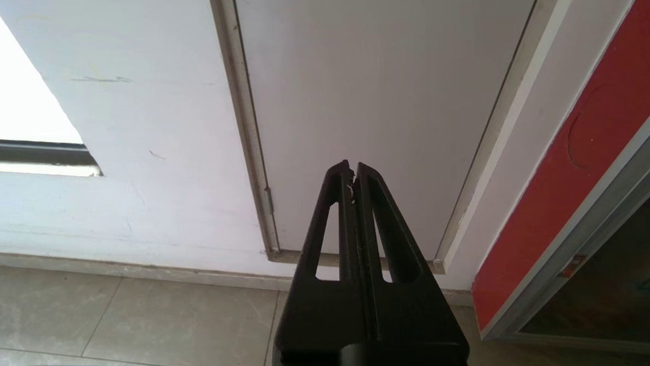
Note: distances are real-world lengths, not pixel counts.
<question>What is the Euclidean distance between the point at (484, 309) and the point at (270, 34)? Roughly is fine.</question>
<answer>Around 90 centimeters.</answer>
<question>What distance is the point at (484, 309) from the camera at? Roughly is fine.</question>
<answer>Around 99 centimeters.</answer>
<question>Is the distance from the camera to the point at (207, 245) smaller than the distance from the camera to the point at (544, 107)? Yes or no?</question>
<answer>No.</answer>
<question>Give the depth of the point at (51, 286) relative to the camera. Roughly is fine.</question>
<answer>Around 129 centimeters.</answer>
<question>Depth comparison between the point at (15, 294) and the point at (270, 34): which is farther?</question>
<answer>The point at (15, 294).</answer>
